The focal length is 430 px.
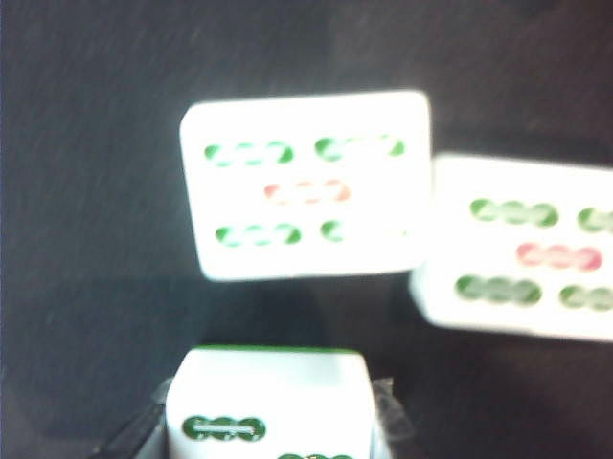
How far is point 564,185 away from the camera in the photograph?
0.275 feet

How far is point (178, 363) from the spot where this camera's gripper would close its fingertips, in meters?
0.035

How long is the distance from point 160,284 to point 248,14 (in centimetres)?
6.8

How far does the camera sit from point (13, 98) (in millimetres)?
101

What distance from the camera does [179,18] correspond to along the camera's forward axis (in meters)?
0.096

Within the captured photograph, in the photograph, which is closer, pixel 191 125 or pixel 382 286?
pixel 191 125

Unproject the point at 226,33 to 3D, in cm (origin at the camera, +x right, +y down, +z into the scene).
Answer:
(-1.9, -4.4, 9.6)

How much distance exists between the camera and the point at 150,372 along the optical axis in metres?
0.117

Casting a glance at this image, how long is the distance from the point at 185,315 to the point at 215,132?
0.175 feet

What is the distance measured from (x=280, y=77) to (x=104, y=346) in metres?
0.083

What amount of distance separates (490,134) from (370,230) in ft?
0.130

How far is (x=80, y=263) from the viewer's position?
0.110 m

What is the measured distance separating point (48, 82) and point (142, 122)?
0.023m

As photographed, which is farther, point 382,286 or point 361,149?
point 382,286

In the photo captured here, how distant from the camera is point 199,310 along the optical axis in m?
0.113

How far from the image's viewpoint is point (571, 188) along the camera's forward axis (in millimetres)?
84

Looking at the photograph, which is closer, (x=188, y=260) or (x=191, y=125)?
(x=191, y=125)

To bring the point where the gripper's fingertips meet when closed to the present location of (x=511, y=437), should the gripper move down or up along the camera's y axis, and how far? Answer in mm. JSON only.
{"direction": "down", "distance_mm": 20}

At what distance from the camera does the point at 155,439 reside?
0.264 ft

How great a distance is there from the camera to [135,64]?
98 millimetres

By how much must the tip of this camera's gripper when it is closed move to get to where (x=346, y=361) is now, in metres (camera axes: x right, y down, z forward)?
(0.016, -0.008, 0.003)

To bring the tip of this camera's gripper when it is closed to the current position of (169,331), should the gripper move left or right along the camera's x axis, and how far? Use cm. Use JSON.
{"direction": "left", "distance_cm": 2.9}

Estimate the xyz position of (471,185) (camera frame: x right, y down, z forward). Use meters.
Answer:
(0.030, -0.009, 0.085)

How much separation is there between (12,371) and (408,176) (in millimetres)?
117

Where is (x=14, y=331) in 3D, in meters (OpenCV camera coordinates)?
(-0.079, 0.027, 0.115)
